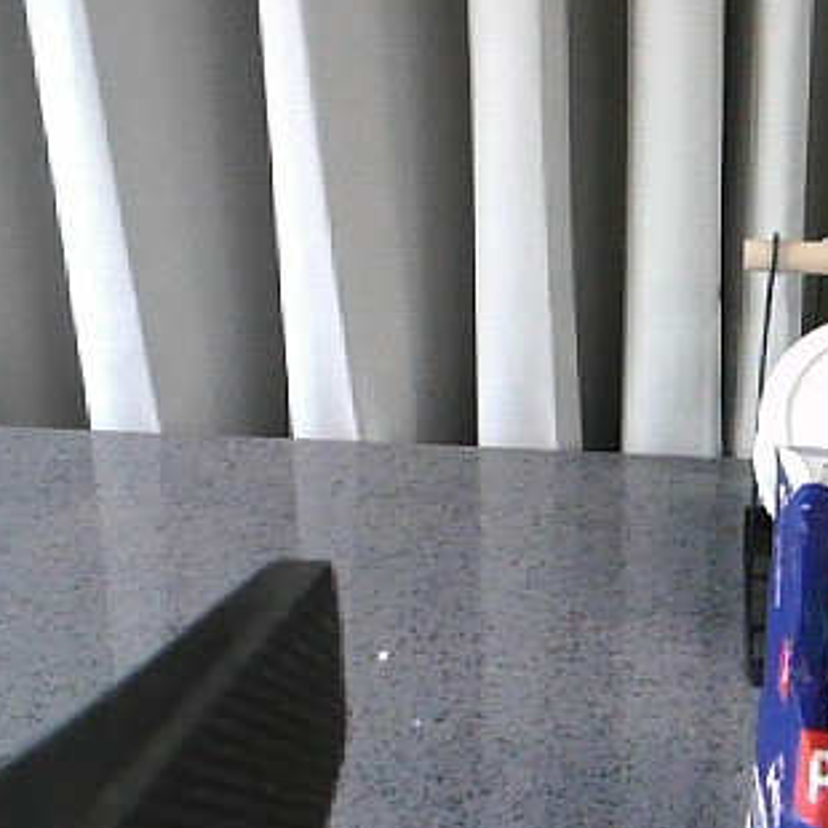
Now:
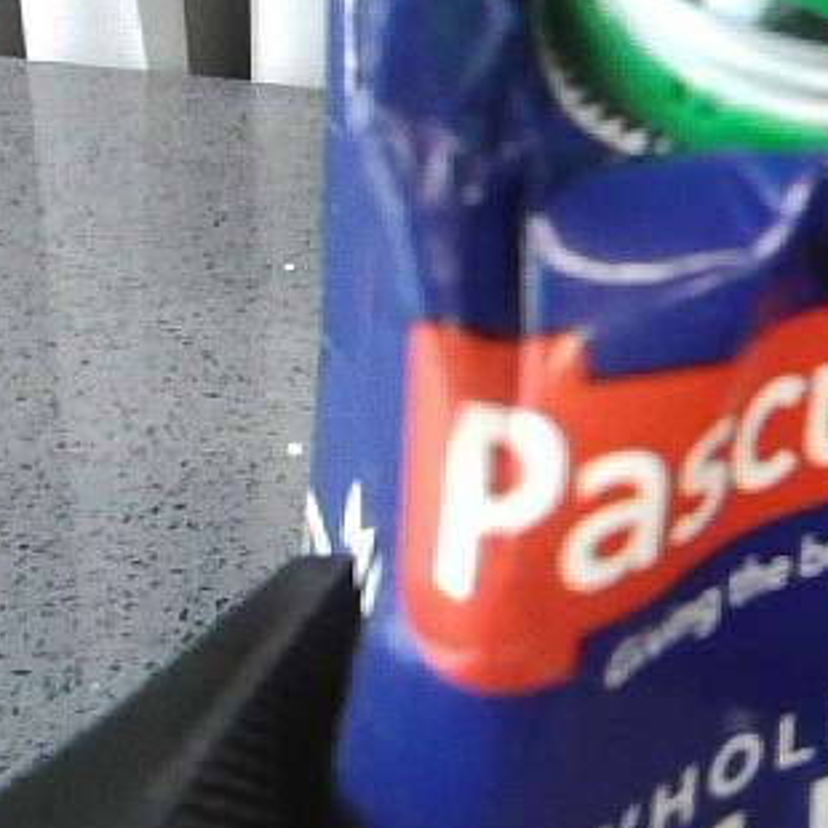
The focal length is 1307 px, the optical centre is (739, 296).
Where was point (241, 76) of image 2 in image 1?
[617, 447]
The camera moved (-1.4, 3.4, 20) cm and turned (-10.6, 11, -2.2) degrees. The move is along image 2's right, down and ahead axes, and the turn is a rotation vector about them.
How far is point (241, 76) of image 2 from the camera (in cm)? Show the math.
Match in image 1: (617, 447)
Lens distortion: small
Corrected for the turn = (617, 447) rotated by (10.6, -11, 2.2) degrees = (355, 195)
Shift in y = 195 − 76 = 119 px
Pixels from centre = 195 − 296 = -101 px
Depth = (focal length × move down − pixels from centre × move ahead) / shift = (1307 × 3.4 − (-101) × 20) / 119 = (4443.8 − (-2020)) / 119 = 6463.8 / 119 = 54.3 cm
